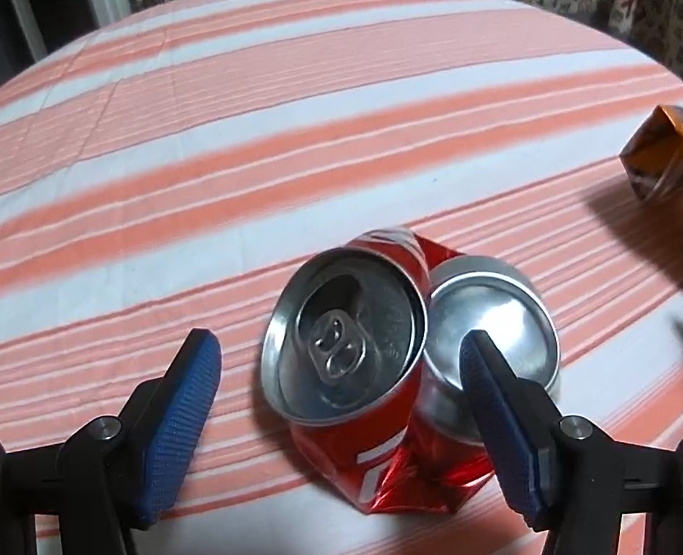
The front-to-back separation from the point at (439,349) back to the point at (596,359) is 27 millimetres.
Measured in 3D, the distance from the point at (680,180) to the point at (191,0) is 393 millimetres.
Relative to the camera, the point at (71,7) is deeper than the point at (191,0) by 120 millimetres.
Ranking the point at (163,156) and the point at (680,180) by depth, the farther comes out as the point at (163,156).
The point at (662,410) has a depth from the camera of 135 millimetres.
